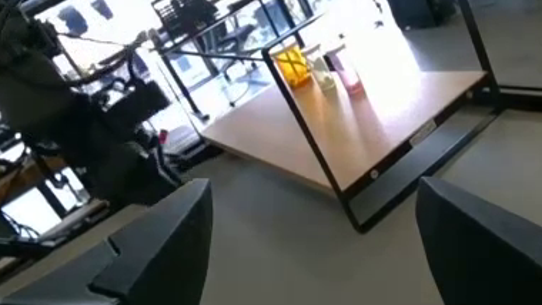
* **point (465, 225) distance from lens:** 0.09 m.
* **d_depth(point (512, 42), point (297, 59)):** 1.84 m.
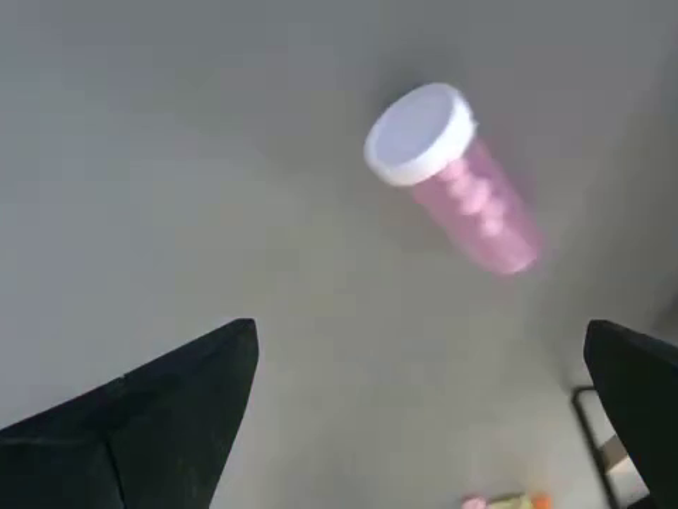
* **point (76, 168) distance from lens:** 0.15 m.
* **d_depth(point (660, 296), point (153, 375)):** 0.10 m.
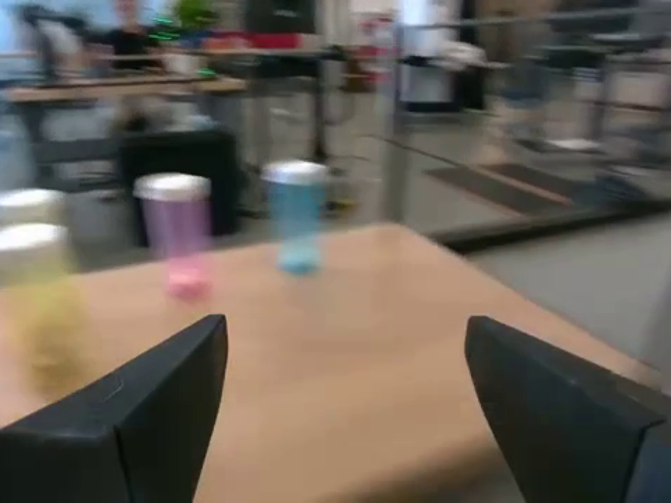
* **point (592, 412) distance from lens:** 0.07 m.
